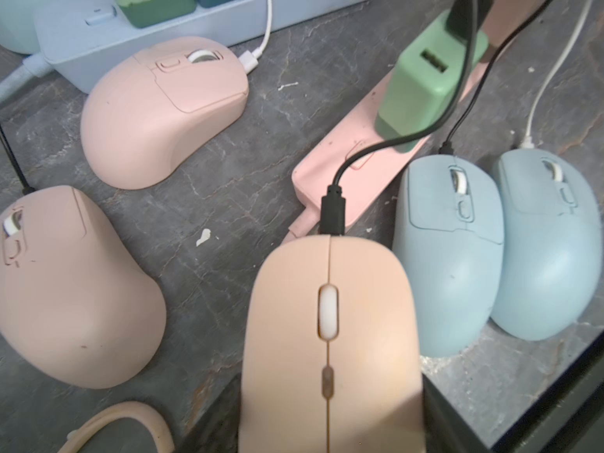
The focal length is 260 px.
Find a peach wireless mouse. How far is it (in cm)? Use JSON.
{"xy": [160, 104], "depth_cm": 14.4}
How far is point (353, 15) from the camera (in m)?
0.209
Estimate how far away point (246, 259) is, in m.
0.162
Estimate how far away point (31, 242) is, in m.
0.126
